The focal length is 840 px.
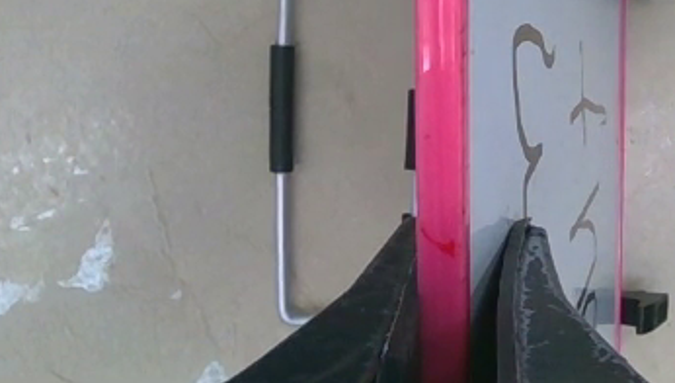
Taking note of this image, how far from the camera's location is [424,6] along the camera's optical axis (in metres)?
0.104

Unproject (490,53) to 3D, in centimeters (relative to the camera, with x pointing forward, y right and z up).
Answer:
(11.8, 2.2, 2.0)

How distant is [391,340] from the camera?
0.095 m

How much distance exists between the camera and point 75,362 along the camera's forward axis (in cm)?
37.6

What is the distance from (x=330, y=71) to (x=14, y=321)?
6.24 inches

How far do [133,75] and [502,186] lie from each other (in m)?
0.257

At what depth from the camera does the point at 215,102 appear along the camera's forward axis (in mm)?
361

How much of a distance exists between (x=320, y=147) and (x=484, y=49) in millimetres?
255

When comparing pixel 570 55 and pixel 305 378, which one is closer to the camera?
pixel 305 378

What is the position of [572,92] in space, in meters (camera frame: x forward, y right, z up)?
(0.205, 0.059, 0.025)

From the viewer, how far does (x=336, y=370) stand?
0.088m

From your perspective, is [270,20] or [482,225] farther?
[270,20]

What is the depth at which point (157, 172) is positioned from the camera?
14.34 inches

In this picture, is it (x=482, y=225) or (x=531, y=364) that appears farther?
(x=482, y=225)

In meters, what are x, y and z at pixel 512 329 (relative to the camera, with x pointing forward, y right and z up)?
(0.095, 0.020, -0.016)

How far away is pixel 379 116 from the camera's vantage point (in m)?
0.367

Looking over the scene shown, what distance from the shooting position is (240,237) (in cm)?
37.2

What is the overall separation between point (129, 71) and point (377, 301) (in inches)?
10.71

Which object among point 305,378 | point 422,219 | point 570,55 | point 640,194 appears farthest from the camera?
point 640,194

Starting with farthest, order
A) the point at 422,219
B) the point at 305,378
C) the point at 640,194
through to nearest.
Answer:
1. the point at 640,194
2. the point at 422,219
3. the point at 305,378

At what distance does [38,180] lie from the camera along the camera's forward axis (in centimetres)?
36.2

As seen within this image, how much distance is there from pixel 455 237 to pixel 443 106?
0.055 feet

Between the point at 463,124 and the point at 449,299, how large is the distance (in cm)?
2.2
